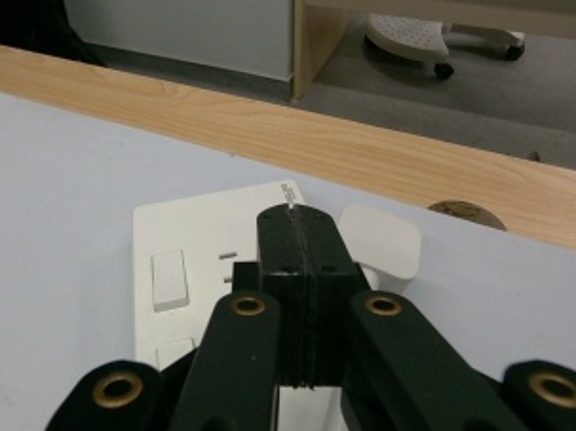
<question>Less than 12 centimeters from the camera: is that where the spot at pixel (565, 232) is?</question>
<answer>no</answer>
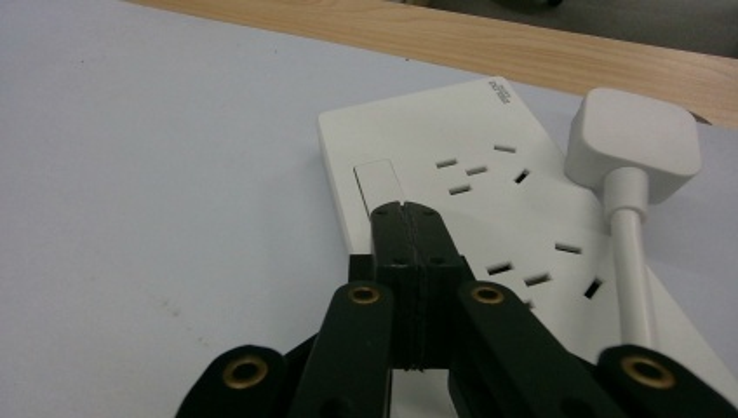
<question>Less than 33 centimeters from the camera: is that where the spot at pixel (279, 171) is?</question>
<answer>yes</answer>
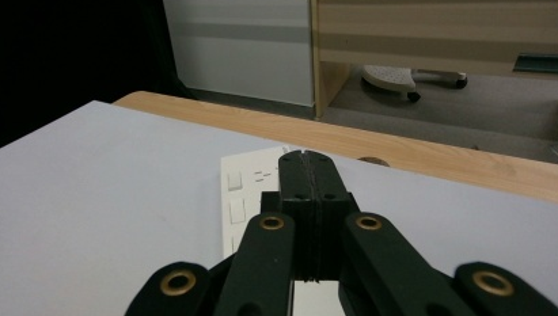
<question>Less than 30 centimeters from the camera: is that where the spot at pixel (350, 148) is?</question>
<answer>no</answer>
